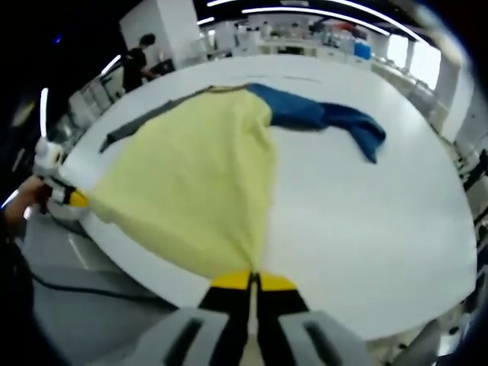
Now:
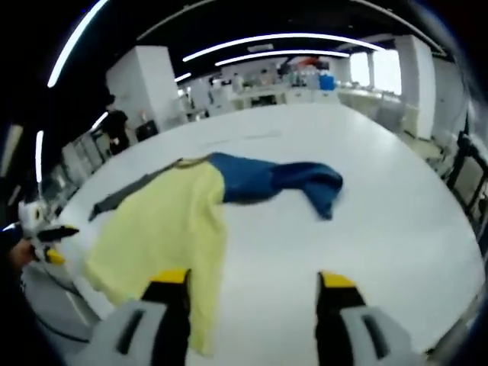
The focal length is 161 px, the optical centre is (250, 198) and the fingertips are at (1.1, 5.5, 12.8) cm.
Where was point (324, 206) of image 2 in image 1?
[370, 151]
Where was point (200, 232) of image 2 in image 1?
[247, 149]
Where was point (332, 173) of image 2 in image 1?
[376, 125]
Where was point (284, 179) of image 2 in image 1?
[333, 117]
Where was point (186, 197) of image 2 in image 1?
[223, 118]
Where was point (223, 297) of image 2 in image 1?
[273, 221]
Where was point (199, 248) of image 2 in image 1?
[247, 165]
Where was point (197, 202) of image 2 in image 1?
[240, 121]
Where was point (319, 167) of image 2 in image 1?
[365, 116]
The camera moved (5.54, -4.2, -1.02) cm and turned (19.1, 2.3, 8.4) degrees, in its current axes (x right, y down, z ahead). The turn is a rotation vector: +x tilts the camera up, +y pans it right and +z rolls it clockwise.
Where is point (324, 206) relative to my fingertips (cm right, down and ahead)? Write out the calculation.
Same point in image 1: (370, 151)
Lens distortion: too large to triangulate
Estimated depth ~ 21.4 cm
Right of the camera ~ 10.6 cm
Down from the camera ~ 1.3 cm
Offset = (right, down, depth) - fingertips = (10.6, 1.3, 21.4) - (1.1, 5.5, 12.8) = (9.5, -4.2, 8.6) cm
Between the fingers? no
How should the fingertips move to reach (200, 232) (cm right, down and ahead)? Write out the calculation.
Same point in image 1: (247, 149)
Lens distortion: small
Corrected for the turn = (247, 149) rotated by (-19.1, -2.3, -8.4) degrees = (238, 205)
Disparity in x = 238 - 200 = 38 px
Pixels from centre = 238 - 250 = -12 px
Depth = (focal length * move right - pixels from centre * move ahead) / disparity = (161 * 5.54 - (-12) * (-1.02)) / 38 = (891.94 - 12.24) / 38 = 879.7 / 38 = 23.2 cm
Right of the camera ~ -7.5 cm
Down from the camera ~ 5.2 cm
Offset = (right, down, depth) - fingertips = (-7.5, 5.2, 23.2) - (1.1, 5.5, 12.8) = (-8.6, -0.3, 10.4) cm
Between the fingers? no
